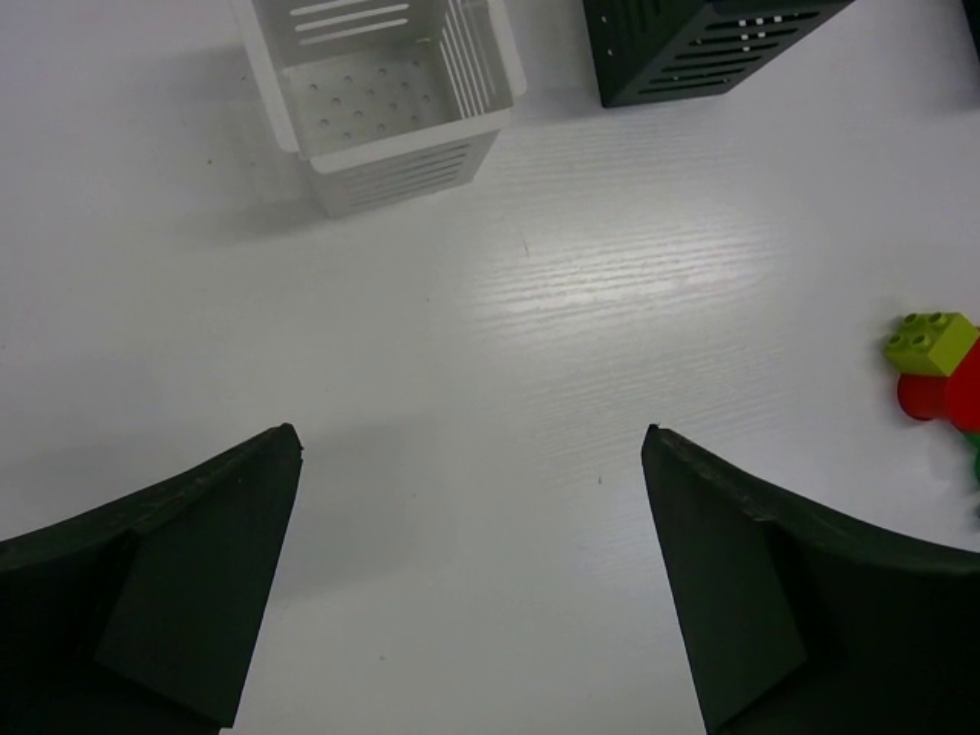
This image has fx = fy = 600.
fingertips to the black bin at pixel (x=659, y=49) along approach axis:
180 mm
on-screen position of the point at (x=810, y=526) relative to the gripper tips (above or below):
below
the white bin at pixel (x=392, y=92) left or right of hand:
left
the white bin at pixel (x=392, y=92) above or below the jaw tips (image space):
above
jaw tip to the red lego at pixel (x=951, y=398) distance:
318 mm
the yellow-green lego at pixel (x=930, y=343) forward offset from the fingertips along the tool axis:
139 mm
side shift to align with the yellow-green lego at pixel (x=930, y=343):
249 mm to the right
